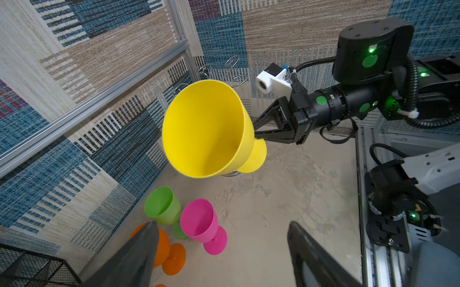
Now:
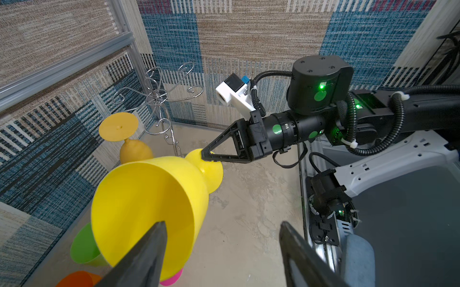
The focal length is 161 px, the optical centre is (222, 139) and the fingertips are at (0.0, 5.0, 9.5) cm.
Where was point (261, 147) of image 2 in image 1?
[306, 112]
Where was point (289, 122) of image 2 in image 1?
[335, 94]
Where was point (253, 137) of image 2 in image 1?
[296, 106]
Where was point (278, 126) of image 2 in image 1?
[323, 97]
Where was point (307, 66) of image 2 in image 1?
[355, 31]
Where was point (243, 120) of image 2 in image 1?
[284, 98]
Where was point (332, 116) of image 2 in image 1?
[387, 85]
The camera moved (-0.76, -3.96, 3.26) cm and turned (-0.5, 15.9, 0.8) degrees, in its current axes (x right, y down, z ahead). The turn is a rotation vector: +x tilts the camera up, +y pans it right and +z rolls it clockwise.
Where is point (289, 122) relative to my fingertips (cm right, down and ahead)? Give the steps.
In image 1: (335, 94)
Lens distortion: small, but non-square pixels can throw off triangulation
Depth ≈ 25.6 cm
Right of the camera ≈ 10.6 cm
Down from the camera ≈ -2.5 cm
From the fingertips = (right, down, depth) − fingertips = (10.6, -2.5, 25.6) − (0.0, 5.0, 9.5) = (10.6, -7.5, 16.1) cm
Is that point where the fingertips would close? no
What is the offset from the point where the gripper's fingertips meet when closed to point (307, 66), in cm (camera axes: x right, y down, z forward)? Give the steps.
In image 1: (355, 31)
Lens distortion: small, but non-square pixels can throw off triangulation
Depth ≈ 22.1 cm
Right of the camera ≈ 11.6 cm
Down from the camera ≈ -9.5 cm
From the fingertips = (right, down, depth) − fingertips = (11.6, -9.5, 22.1) − (0.0, 5.0, 9.5) = (11.6, -14.5, 12.6) cm
Is that point where the fingertips would close? no
